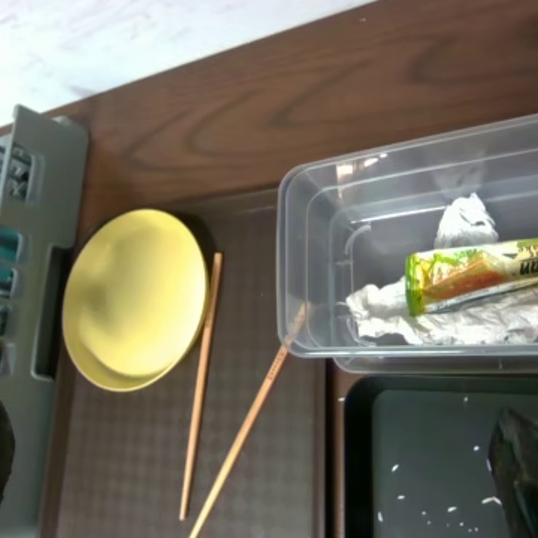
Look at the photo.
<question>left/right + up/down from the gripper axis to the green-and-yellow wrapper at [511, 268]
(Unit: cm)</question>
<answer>right by 18 cm; down by 6 cm</answer>
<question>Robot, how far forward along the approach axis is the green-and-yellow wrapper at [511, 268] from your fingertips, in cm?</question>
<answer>22 cm</answer>
